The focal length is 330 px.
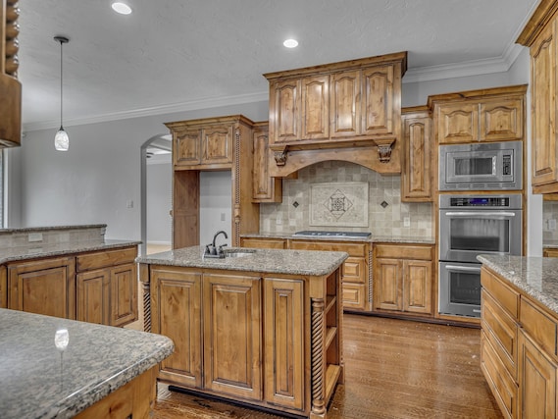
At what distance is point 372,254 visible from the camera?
3.66 m

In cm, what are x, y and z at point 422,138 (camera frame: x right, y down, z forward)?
(162, -80, 367)

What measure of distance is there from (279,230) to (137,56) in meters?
2.71

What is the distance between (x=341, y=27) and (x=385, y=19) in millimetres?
386

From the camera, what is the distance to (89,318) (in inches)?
119

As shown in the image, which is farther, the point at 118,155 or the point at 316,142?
the point at 118,155

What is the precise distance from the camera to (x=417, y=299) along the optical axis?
11.6 feet

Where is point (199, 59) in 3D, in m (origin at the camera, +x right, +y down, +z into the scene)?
(-0.87, -1.66, 3.69)

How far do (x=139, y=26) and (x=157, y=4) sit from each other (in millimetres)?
441

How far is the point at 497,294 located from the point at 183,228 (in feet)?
13.4

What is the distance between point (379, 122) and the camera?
3.53 meters

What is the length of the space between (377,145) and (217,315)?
2.61 metres

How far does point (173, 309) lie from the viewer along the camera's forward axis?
219 cm

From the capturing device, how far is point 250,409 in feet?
6.70

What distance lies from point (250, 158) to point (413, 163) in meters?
2.08

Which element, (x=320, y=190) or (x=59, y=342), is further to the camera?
(x=320, y=190)

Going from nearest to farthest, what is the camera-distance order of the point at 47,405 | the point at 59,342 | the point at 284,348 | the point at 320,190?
the point at 47,405 < the point at 59,342 < the point at 284,348 < the point at 320,190

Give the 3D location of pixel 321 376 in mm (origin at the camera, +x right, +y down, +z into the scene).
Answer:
(238, 935, 1846)

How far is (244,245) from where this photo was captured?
4299mm

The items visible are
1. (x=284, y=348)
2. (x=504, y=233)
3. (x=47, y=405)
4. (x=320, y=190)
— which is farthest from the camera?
(x=320, y=190)

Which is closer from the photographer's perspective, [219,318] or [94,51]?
[219,318]

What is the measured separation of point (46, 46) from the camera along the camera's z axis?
3.42 m

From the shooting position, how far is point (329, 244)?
3.82m
